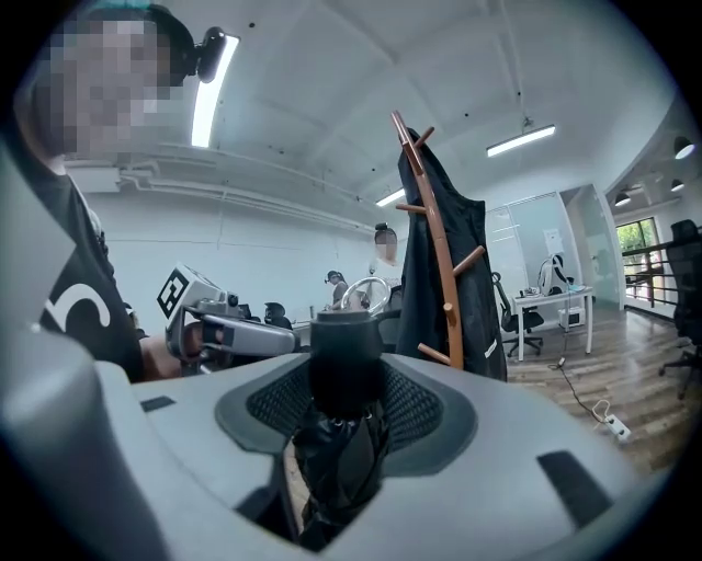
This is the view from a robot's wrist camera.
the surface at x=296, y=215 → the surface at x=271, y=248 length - 0.83 meters.
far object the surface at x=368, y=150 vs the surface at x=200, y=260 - The surface at x=368, y=150.
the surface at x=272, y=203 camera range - 2.61 meters.
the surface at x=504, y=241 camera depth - 2.68 meters.
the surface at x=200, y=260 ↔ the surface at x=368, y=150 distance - 3.55 meters.
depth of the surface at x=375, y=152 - 2.85 meters.
